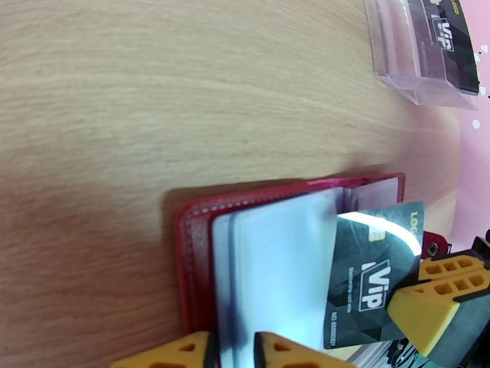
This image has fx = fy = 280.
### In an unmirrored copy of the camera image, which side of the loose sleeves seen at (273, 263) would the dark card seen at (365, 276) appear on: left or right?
Right.

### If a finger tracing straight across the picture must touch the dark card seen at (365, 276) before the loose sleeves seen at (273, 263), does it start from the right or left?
Right.

